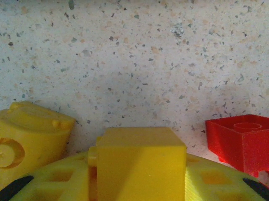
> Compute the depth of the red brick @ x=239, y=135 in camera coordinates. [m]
0.074 m
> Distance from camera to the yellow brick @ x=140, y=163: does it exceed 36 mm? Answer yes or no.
yes
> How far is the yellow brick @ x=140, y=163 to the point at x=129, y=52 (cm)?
6.2 cm
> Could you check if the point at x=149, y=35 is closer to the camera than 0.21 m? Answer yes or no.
yes
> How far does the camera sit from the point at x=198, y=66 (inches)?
4.0 in
